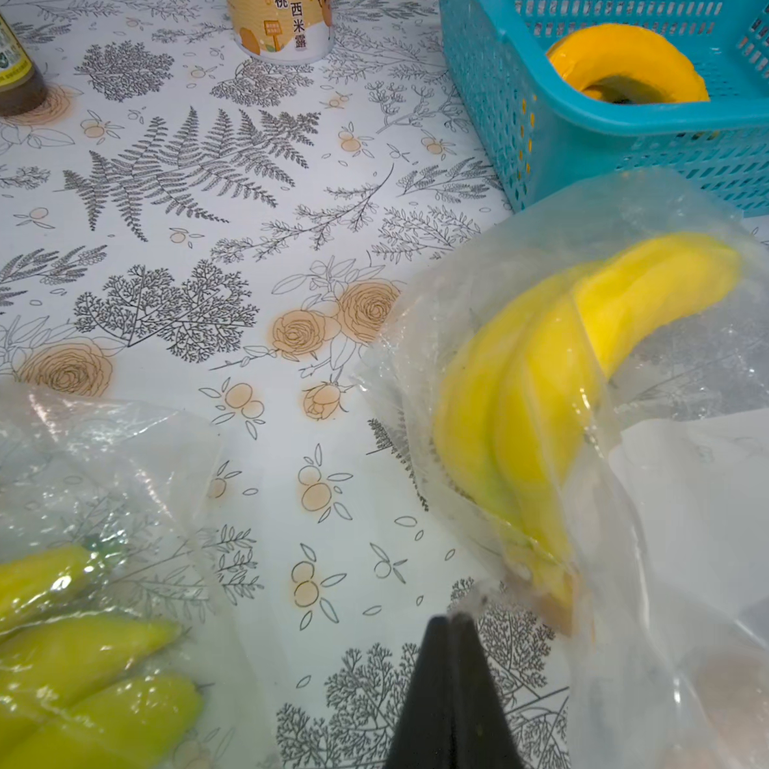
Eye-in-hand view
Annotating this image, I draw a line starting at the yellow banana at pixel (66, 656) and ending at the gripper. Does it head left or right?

right

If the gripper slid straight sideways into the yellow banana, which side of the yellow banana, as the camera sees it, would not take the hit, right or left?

left

